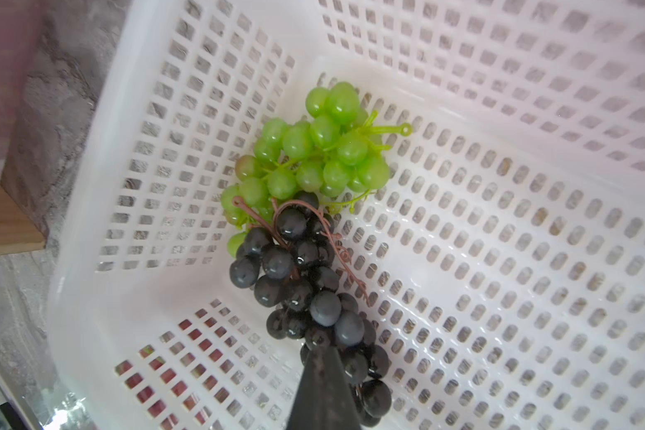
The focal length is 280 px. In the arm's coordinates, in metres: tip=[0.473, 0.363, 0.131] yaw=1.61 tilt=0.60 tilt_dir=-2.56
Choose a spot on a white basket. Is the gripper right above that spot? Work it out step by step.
White basket: pixel (540, 307)
Spot straight below the gripper: (371, 289)
Offset right in the image ~ 0.098 m
Offset up in the image ~ -0.001 m
Image right, in the arm's axes = (cos(yaw), sin(yaw)) = (cos(1.61), sin(1.61)) = (-0.039, 0.999)
Image up, in the arm's axes = (-sin(yaw), cos(yaw)) = (-0.999, -0.039)
Move = offset right * image right + offset up * image up = 0.098 * (-0.039, 0.999) + (-0.001) * (-0.999, -0.039) = (-0.003, 0.098) m
Goal = tip + move = (0.473, 0.363) + (-0.003, 0.098) = (0.470, 0.461) m
Length of the move = sqrt((-0.003)**2 + 0.098**2) = 0.098 m
Lined up (within 0.02 m)? 0.098 >= 0.02, so no
